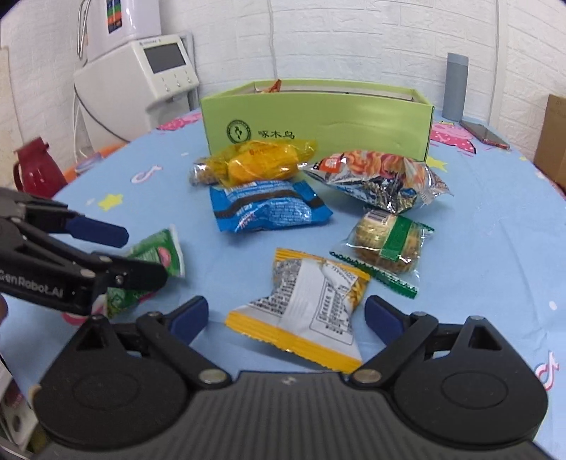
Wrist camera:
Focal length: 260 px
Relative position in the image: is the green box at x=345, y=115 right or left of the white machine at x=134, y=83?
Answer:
right
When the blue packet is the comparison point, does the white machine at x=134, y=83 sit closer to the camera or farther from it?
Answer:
farther
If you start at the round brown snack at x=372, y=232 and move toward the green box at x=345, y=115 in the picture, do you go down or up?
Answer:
up
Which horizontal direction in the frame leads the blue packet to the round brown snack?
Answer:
right
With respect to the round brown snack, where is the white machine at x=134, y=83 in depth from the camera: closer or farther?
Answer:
farther
